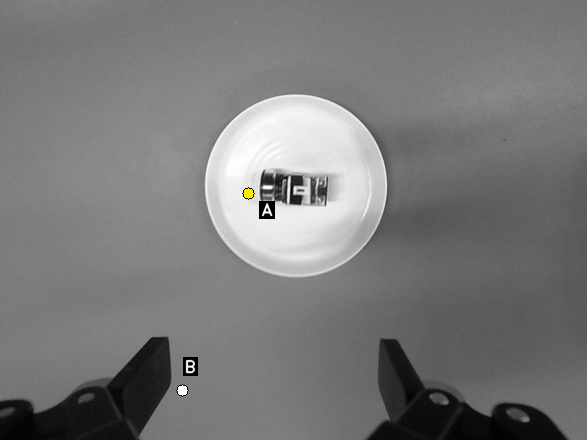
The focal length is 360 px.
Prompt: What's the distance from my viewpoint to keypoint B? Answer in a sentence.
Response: The distance between the camera and keypoint B comes out to 43.5 cm.

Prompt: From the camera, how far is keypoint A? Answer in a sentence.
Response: The camera is separated from keypoint A by 37.7 cm.

